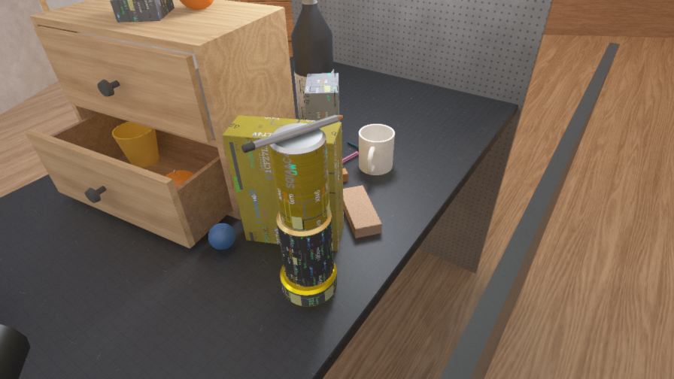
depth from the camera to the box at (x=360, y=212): 28.6in
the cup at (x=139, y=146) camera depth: 32.8in
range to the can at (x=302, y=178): 18.2in
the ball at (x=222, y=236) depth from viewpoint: 26.2in
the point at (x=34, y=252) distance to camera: 27.6in
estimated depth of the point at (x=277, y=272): 25.6in
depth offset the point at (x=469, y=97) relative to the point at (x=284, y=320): 21.4in
